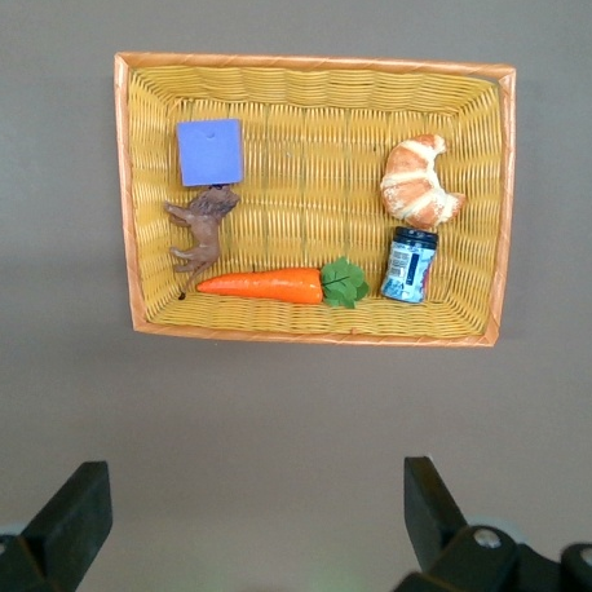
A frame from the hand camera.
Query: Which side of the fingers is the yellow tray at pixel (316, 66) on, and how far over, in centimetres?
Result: 3.6 cm to the right
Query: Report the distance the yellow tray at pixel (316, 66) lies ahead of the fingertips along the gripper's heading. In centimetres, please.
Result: ~34.2 cm
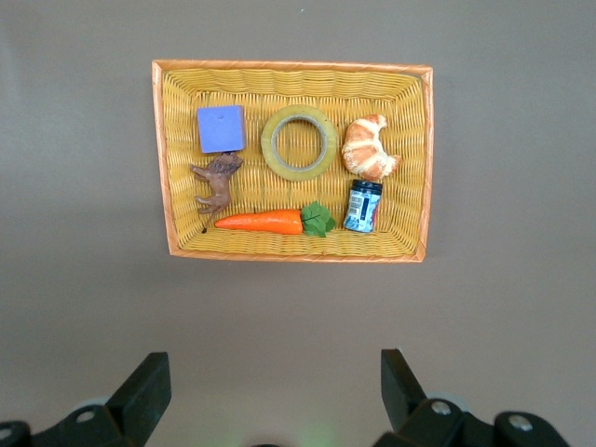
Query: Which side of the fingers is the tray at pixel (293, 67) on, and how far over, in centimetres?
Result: 0.5 cm to the right
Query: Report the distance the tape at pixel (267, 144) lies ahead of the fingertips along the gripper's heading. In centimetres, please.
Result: ~40.6 cm
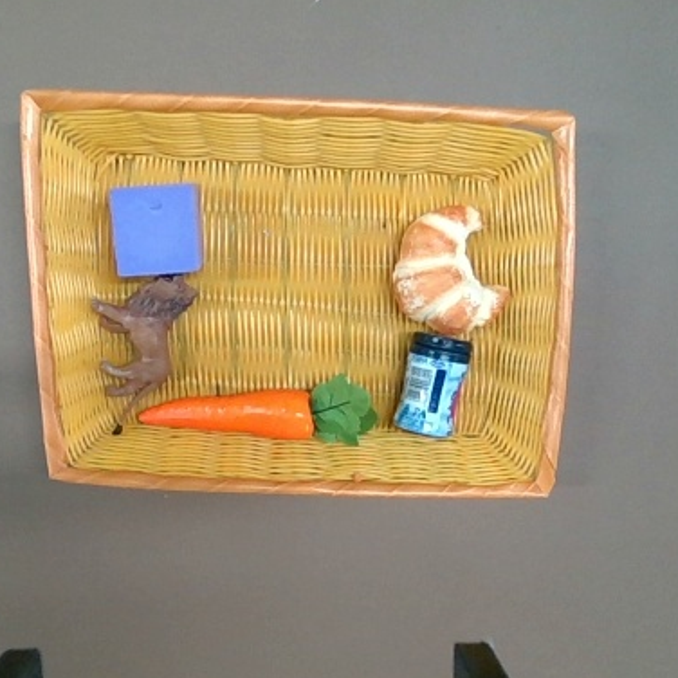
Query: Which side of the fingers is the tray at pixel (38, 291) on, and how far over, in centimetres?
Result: 17.1 cm to the left
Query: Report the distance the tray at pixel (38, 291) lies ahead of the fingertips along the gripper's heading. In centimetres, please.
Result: ~34.9 cm
